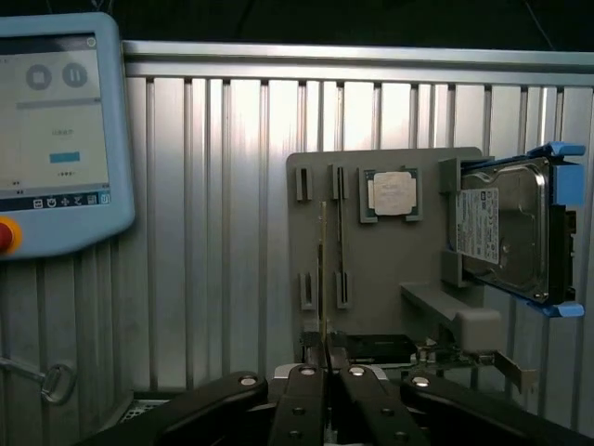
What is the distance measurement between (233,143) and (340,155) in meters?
0.113

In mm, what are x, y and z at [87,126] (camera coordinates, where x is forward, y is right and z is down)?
(348, -200, -97)

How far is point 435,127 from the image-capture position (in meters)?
0.388

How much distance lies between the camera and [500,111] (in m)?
0.389

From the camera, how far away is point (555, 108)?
1.285 feet

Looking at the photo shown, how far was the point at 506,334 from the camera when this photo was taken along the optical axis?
40.5 cm

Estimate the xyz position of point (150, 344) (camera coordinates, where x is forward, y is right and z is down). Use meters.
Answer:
(0.393, -0.157, 0.126)

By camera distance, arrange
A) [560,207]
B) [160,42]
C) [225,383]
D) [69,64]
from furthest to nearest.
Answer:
[160,42], [69,64], [560,207], [225,383]

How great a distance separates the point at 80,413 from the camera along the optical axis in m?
0.394

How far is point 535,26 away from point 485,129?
1170 millimetres

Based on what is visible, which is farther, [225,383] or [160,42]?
[160,42]

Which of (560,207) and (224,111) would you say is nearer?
(560,207)

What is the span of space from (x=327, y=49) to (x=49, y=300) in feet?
1.298

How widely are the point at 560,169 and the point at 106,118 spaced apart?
376 millimetres

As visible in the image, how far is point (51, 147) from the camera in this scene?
1.142 ft

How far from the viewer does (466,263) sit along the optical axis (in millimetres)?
347

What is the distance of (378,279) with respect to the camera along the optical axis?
1.274ft

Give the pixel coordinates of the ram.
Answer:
(322, 280)
